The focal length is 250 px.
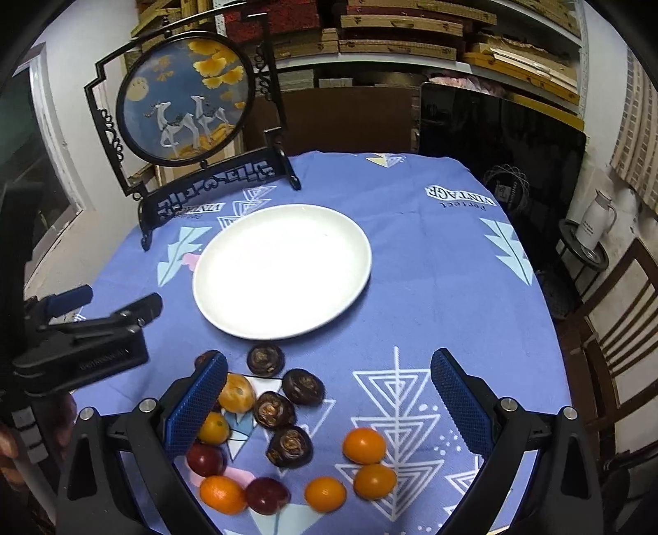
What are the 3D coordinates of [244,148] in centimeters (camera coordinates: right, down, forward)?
(-44.8, -67.6, 112.8)

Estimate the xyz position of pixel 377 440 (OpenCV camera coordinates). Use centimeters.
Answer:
(4.1, 14.3, 19.0)

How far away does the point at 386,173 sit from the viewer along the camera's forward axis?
0.544m

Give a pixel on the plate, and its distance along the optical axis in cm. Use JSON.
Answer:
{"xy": [282, 274], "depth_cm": 35.7}

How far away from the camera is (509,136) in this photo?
79.8cm

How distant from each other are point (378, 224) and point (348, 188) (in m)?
0.143

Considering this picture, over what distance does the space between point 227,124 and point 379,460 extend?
606 millimetres

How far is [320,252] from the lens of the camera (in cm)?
38.1

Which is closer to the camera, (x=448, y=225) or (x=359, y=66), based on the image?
(x=448, y=225)

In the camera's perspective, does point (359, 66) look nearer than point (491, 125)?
No

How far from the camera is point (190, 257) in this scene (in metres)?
0.411

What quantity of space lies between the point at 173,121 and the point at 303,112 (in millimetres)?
820

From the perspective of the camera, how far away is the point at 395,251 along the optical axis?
37.4 cm

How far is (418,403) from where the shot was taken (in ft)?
0.755

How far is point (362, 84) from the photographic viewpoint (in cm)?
94.0

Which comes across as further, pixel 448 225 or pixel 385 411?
pixel 448 225

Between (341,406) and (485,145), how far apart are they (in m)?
1.201

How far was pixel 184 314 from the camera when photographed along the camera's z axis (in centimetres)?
33.0
